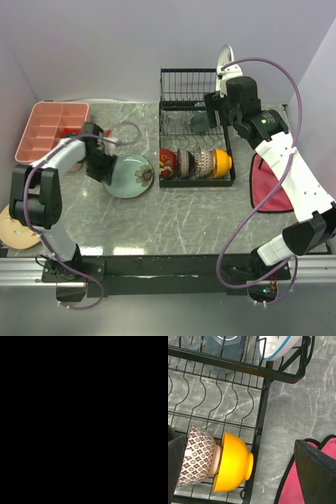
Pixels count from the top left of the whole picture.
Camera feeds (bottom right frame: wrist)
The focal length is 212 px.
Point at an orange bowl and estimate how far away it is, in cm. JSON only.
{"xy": [233, 461], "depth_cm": 35.2}
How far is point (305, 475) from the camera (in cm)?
12.2
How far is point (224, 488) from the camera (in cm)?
36.2
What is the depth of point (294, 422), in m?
0.500
